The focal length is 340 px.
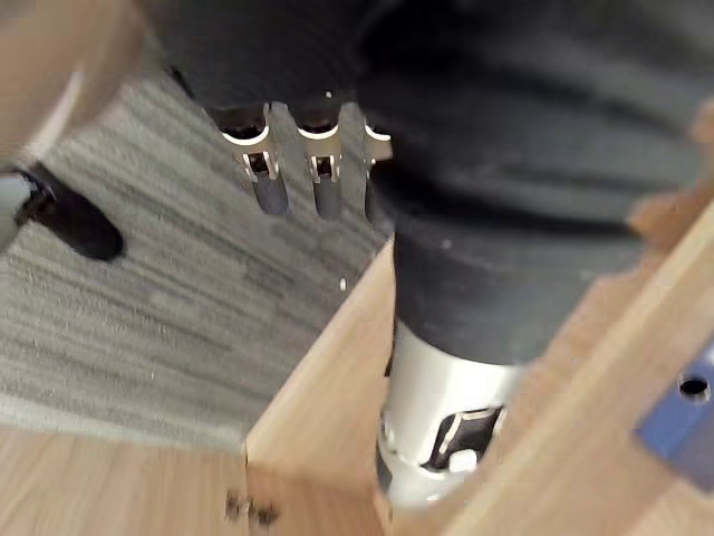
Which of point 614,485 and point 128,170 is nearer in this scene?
point 614,485

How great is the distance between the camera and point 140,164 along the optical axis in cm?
51.6

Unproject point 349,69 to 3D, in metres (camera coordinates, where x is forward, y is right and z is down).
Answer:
(0.048, -0.002, -0.030)

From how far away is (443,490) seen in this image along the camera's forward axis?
0.069 meters

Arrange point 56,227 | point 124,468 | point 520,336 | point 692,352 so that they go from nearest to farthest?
point 520,336 < point 692,352 < point 56,227 < point 124,468

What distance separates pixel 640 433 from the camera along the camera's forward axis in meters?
0.369

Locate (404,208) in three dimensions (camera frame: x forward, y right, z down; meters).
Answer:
(0.049, 0.005, -0.010)

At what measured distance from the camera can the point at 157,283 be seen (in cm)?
58.4

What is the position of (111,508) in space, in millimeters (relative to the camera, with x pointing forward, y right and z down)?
(485, -371, 334)

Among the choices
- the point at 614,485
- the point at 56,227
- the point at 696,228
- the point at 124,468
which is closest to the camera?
the point at 696,228

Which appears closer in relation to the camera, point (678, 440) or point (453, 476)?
point (453, 476)

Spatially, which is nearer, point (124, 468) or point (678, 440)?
point (678, 440)

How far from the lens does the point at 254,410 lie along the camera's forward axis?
747mm

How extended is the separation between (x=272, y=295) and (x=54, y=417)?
1.421ft

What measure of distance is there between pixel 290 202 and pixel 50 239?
364 mm

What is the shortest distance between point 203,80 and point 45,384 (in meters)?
0.763

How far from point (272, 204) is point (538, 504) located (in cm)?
39.4

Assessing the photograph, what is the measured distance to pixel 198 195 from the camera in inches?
22.01

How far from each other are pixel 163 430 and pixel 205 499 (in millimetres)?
193

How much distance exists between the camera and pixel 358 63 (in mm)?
46

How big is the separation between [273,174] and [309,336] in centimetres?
61.5

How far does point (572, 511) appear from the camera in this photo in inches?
15.06

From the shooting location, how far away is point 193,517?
1.750ft
